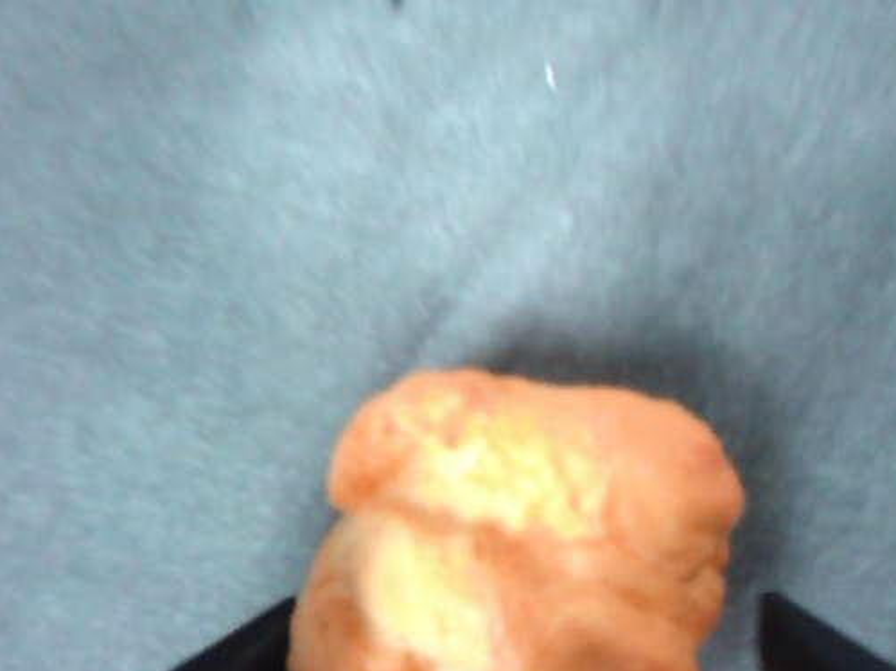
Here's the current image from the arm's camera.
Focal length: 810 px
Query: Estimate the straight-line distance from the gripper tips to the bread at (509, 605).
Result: about 1.2 inches
